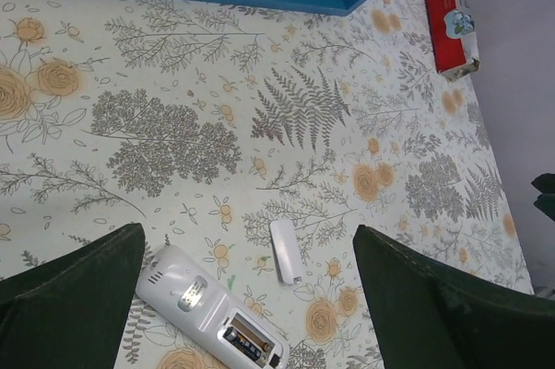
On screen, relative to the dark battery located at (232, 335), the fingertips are higher.
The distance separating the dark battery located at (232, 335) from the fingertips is 156 millimeters.
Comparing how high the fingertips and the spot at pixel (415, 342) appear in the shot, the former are higher.
